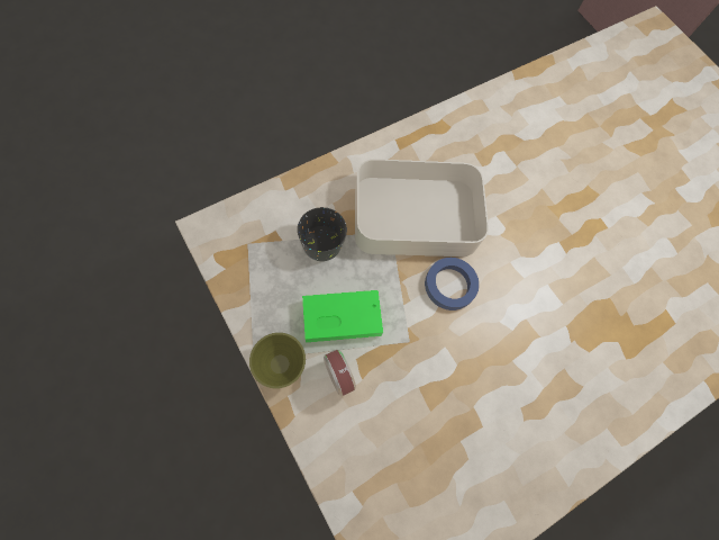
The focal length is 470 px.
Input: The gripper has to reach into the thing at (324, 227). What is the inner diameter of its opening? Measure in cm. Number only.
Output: 10.0
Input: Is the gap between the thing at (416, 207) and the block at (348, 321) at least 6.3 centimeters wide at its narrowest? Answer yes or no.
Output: Yes
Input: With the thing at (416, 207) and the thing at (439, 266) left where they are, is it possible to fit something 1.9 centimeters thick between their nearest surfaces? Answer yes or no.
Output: No
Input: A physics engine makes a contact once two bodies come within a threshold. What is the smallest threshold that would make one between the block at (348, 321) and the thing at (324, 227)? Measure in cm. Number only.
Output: 8.1
